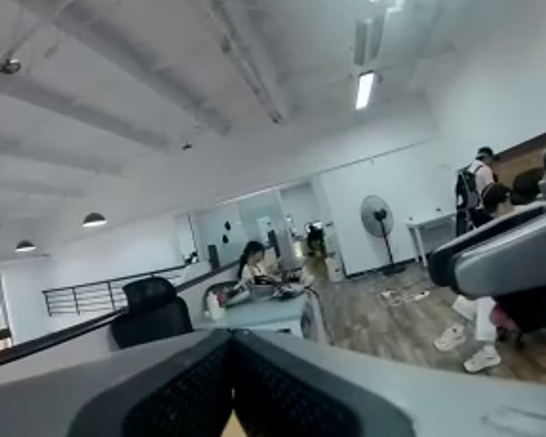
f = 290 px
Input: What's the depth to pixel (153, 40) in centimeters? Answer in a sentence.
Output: It's 282 centimetres away.
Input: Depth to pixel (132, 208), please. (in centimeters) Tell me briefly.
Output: Maybe 626 centimetres.
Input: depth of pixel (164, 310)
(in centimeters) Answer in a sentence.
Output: The depth is 155 centimetres.
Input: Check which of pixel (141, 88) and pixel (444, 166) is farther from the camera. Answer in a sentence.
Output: Pixel (444, 166) sits farther back.
